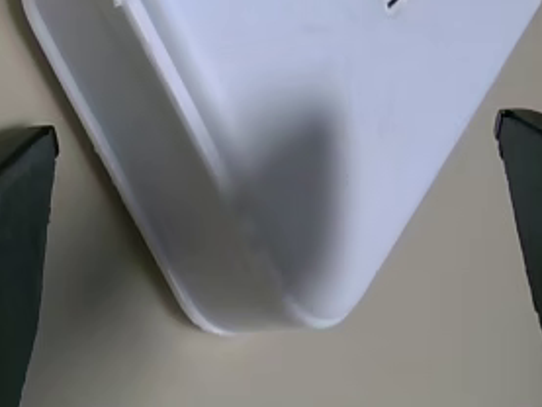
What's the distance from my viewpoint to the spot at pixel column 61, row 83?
about 125 mm
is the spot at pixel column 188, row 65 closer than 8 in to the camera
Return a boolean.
true
